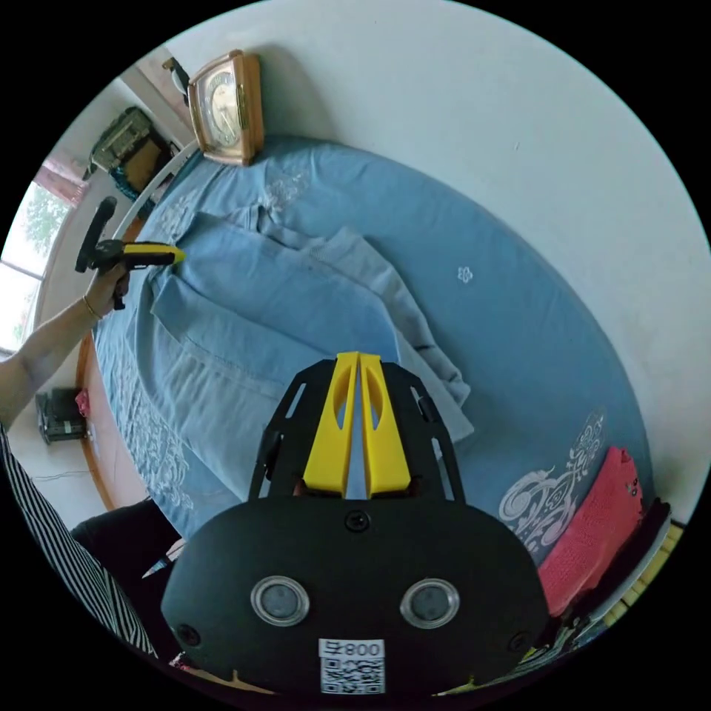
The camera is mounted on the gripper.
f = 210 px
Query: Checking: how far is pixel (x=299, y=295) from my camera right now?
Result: about 13 inches
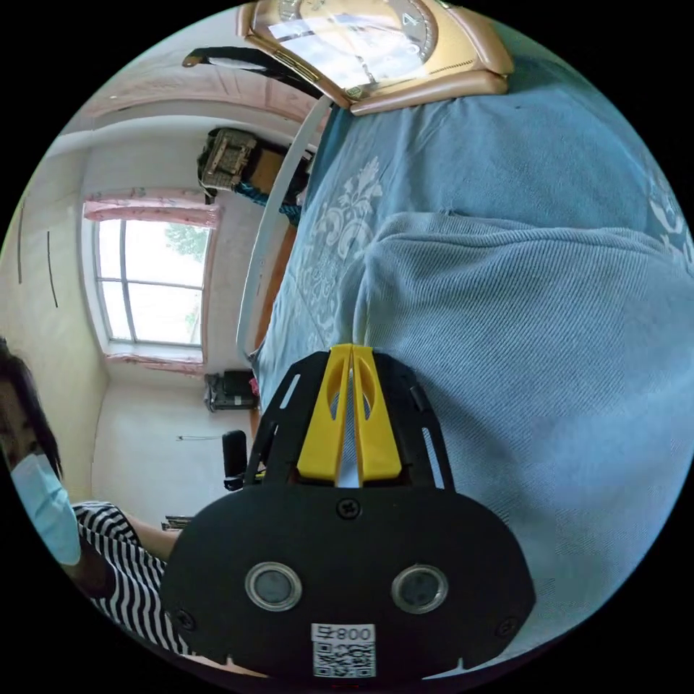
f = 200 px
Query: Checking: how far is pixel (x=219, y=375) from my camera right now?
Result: about 151 inches
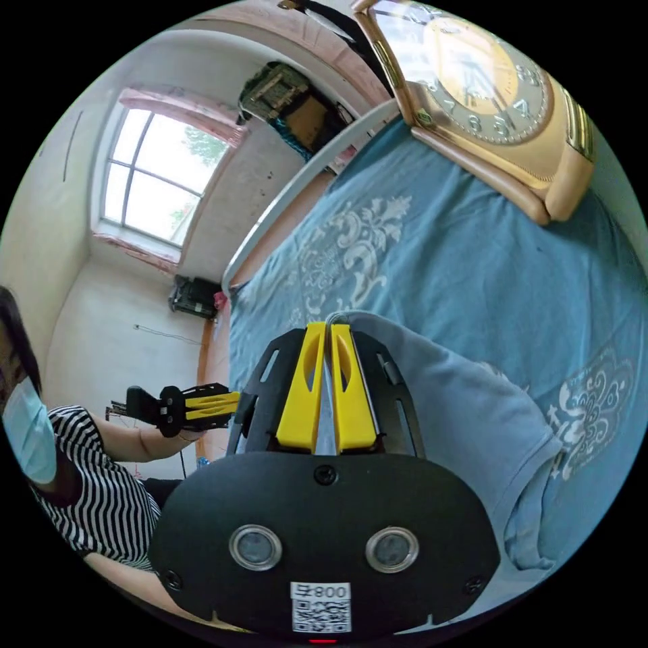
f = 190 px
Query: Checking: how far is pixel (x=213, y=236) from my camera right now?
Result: about 113 inches
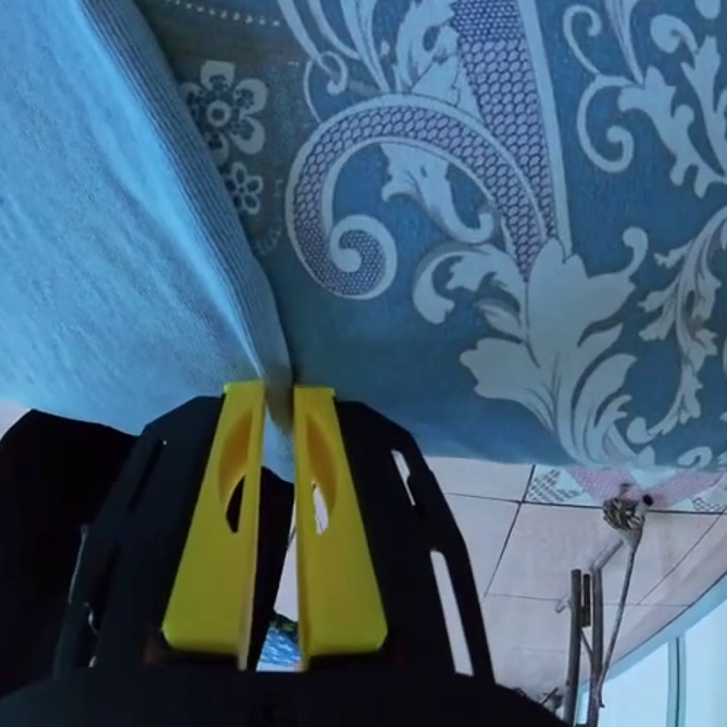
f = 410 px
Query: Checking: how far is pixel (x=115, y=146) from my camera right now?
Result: about 6 inches
